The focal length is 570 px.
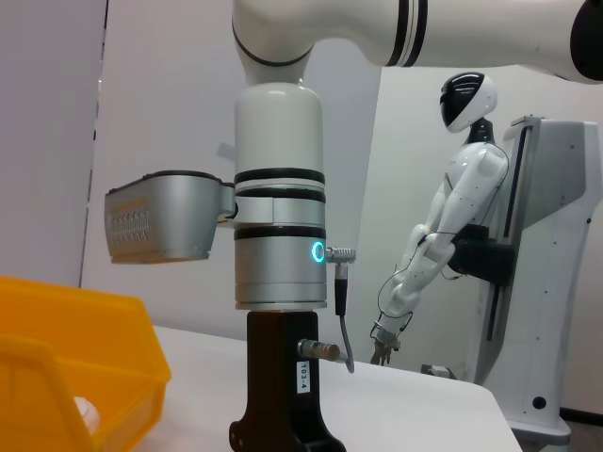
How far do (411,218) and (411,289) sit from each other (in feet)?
2.58

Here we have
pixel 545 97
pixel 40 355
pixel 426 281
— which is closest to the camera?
pixel 40 355

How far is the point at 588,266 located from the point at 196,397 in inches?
106.20

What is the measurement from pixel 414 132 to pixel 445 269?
641mm

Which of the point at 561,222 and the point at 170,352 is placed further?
the point at 561,222

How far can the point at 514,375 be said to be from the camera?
2000 millimetres

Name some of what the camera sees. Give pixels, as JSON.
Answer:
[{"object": "white paper ball", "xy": [85, 411]}, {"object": "yellow trash can", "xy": [66, 358]}]

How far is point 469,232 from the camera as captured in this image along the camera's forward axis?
78.80 inches

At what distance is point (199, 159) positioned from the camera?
84.4 cm

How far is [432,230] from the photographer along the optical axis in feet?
6.94

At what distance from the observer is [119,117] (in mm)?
850

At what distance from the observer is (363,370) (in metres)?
0.76

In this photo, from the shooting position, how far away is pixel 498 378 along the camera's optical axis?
201.1cm

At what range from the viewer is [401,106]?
262.8 centimetres

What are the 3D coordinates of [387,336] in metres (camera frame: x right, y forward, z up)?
(0.325, 2.024, -0.382)

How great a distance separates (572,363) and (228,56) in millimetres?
2704

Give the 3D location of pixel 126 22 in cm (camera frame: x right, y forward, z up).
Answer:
(-24.2, 83.3, 29.7)

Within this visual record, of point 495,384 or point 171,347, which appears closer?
point 171,347
